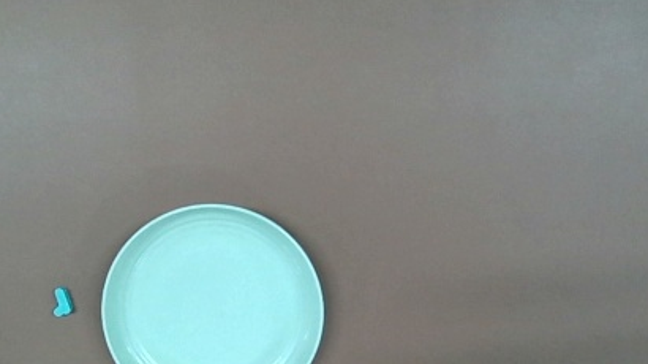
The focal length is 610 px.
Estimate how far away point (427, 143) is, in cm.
54.8
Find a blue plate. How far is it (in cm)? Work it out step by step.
Pixel: (210, 303)
Endpoints: (101, 311), (323, 311)
Apparent size = 323 − 101 = 222 px
Physical size ≈ 19.9 cm
Depth = focal length × physical size ÷ apparent size = 610 × 19.9 ÷ 222 = 54.7 cm
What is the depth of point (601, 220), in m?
0.560
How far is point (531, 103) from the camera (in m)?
0.542
